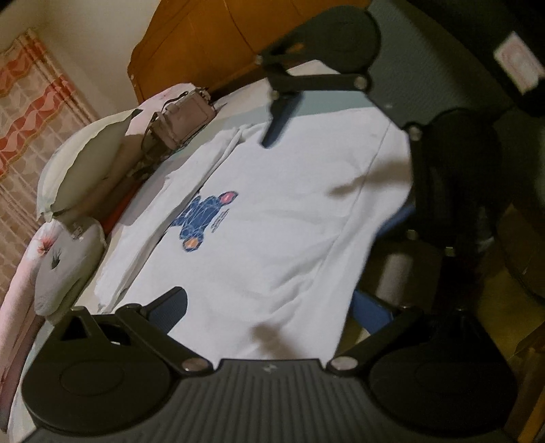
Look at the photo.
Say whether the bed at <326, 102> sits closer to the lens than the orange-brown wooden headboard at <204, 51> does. Yes
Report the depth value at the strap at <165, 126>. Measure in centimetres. 74.1 cm
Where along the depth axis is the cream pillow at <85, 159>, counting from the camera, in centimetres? 56.5 cm
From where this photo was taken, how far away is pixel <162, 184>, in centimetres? 58.5 cm
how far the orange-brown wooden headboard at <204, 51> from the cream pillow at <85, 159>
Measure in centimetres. 71.9 cm
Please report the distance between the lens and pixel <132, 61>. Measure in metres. 1.251 m
